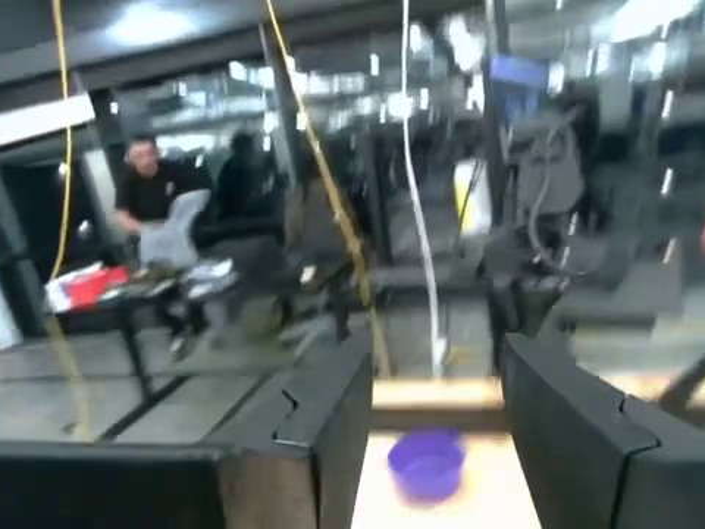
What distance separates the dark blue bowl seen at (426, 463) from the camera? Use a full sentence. The range from the camera to the dark blue bowl seen at (426, 463) is 0.73 metres.
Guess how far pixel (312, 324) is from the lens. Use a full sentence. From the lens, pixel (312, 324) is about 3.72 metres away.
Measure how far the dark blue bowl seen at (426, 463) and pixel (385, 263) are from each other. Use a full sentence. The vector from the dark blue bowl seen at (426, 463) to pixel (385, 263) has a length of 0.72 metres.
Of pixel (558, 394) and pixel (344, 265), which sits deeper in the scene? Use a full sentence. Checking pixel (558, 394) against pixel (344, 265), the farther from the camera turns out to be pixel (344, 265).
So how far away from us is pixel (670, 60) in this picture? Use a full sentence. The camera is separated from pixel (670, 60) by 2.71 metres.
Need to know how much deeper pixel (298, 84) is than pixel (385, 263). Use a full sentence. Seen from the camera, pixel (298, 84) lies further off than pixel (385, 263) by about 1.99 metres.
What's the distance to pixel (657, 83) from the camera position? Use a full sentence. In this image, the depth of pixel (657, 83) is roughly 2.76 metres.
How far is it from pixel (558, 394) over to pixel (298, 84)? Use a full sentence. As the crow flies, pixel (558, 394) to pixel (298, 84) is 3.55 metres.
